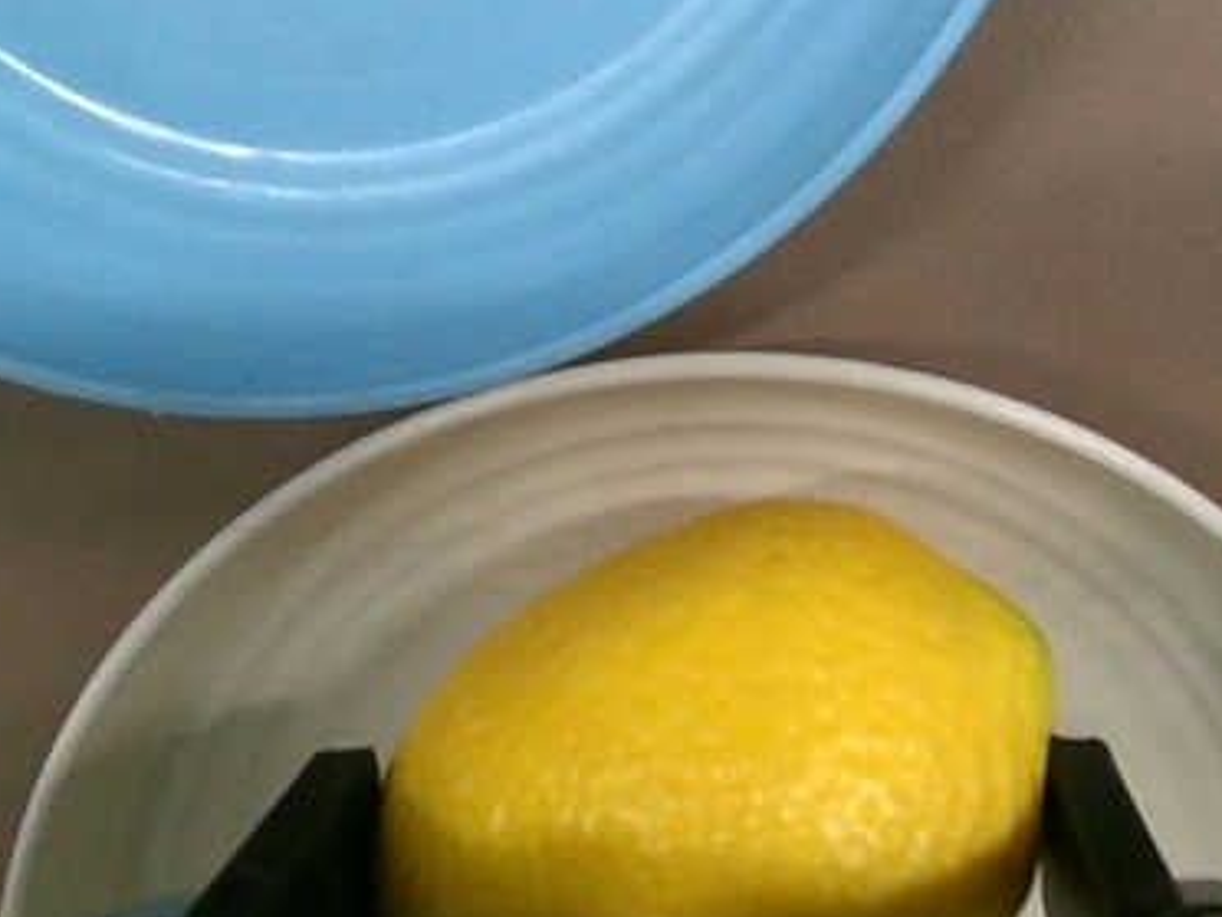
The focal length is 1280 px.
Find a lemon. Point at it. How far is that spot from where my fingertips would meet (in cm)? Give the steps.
Where the fingertips would meet: pixel (713, 774), depth ≈ 16.4 cm
Lemon: pixel (711, 813), depth ≈ 12.6 cm
Forward = object depth - fingertip depth = 12.6 - 16.4 = -3.8 cm
Right of the fingertips ≈ 0.2 cm
Down from the fingertips ≈ -1.0 cm
Total distance = sqrt(forward^2 + right^2 + down^2) = sqrt((-3.8)^2 + 0.2^2 + (-1.0)^2) = 3.9 cm
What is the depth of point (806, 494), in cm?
16.4
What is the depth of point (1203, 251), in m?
0.171
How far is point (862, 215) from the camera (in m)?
0.171
